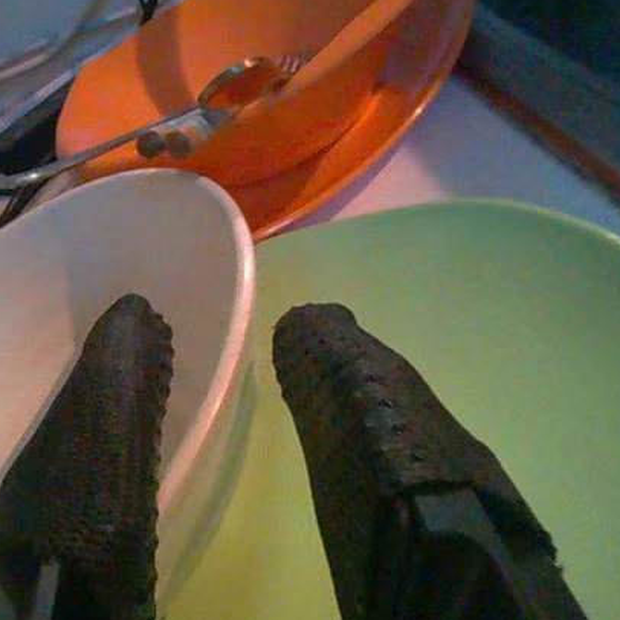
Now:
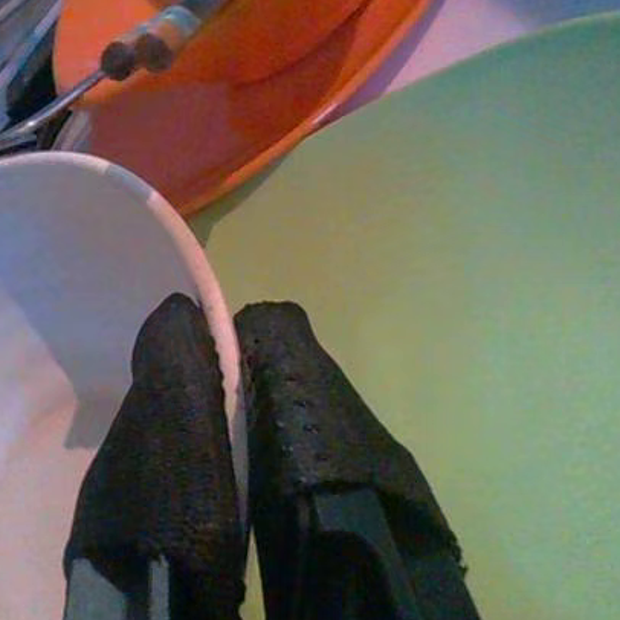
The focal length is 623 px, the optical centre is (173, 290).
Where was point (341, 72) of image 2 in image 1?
[300, 196]
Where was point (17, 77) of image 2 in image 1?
[9, 130]
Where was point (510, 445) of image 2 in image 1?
hidden
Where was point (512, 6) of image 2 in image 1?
[437, 178]
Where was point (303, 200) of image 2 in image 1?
hidden
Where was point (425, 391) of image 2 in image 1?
hidden
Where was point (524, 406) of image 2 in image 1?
hidden
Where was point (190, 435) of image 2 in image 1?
on the gripper
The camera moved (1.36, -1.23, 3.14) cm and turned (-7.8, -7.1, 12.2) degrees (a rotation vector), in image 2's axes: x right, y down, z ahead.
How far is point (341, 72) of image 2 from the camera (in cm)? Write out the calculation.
Match in image 1: (300, 196)
Lens distortion: small
With the camera's turn undone = (300, 196) rotated by (7.8, 7.1, -12.2) degrees = (354, 67)
Parallax in x = 354 − 341 = 13 px
Pixels from centre = 354 − 173 = 181 px
Depth = (focal length × move right − pixels from centre × move ahead) ÷ parallax = (623 × 1.36 − 181 × 3.14) ÷ 13 = (847.28 − 568.34) ÷ 13 = 278.94 ÷ 13 = 21.5 cm
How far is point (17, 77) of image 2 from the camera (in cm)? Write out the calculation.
Match in image 1: (9, 130)
Lens distortion: small
With the camera's turn undone = (9, 130) rotated by (7.8, 7.1, -12.2) degrees = (45, 74)
Parallax in x = 45 − 17 = 28 px
Pixels from centre = 45 − 173 = -128 px
Depth = (focal length × move right − pixels from centre × move ahead) ÷ parallax = (623 × 1.36 − (-128) × 3.14) ÷ 28 = (847.28 − (-401.92)) ÷ 28 = 1249.2 ÷ 28 = 44.6 cm
